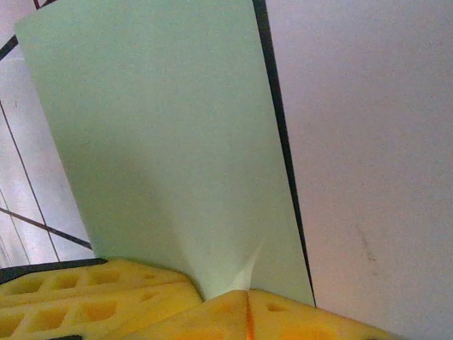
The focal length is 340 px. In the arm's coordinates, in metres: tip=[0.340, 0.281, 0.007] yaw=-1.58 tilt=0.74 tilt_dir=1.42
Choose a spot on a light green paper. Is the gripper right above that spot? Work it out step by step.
Light green paper: pixel (146, 62)
Where the gripper would land: (252, 306)
Offset right in the image: about -0.035 m
Offset up in the image: about 0.064 m
Image right, in the arm's axes = (cos(yaw), sin(yaw)) = (cos(-1.58), sin(-1.58)) = (-0.009, -1.000)
Image up, in the arm's axes = (-sin(yaw), cos(yaw)) = (1.000, -0.009)
Move = offset right * image right + offset up * image up = -0.035 * (-0.009, -1.000) + 0.064 * (1.000, -0.009) = (0.064, 0.034) m
Target = tip + move = (0.340, 0.281) + (0.064, 0.034) = (0.404, 0.315) m
Length of the move = sqrt(0.064^2 + 0.034^2) = 0.072 m
Lined up (within 0.02 m)? 0.072 >= 0.02, so no
